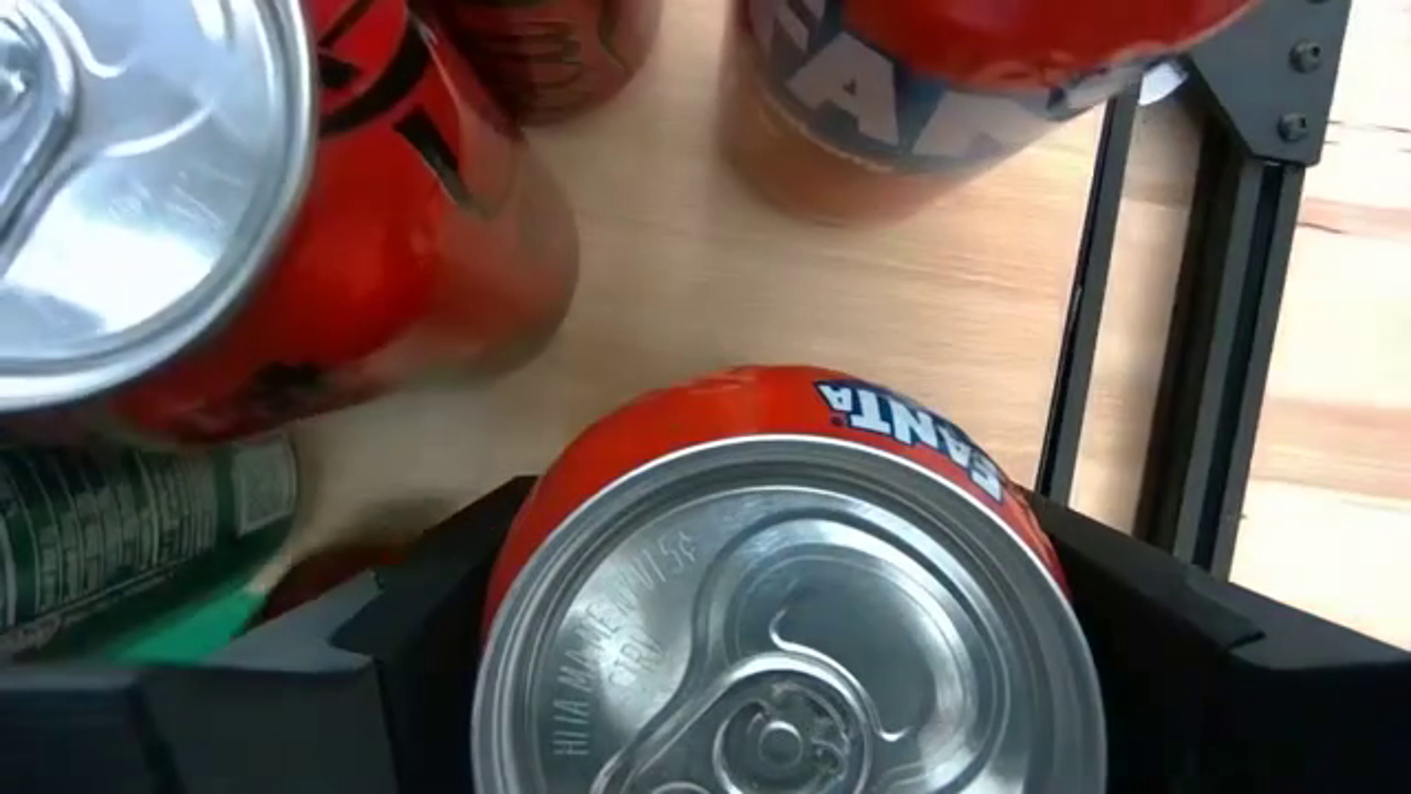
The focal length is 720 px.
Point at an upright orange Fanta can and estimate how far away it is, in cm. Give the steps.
Pixel: (785, 640)
Edges: (490, 580), (1061, 580)
Size in pixels = 1061 - 490 = 571 px
Physical size ~ 5.6 cm
Depth = focal length * physical size / size in pixels = 720 * 5.6 / 571 = 7.1 cm
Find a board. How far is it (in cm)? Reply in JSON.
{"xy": [927, 287], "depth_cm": 18.8}
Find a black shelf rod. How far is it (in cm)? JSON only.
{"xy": [1092, 290], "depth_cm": 21.2}
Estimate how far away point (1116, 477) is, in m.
0.232
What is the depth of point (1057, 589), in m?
0.068
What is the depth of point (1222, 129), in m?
0.213
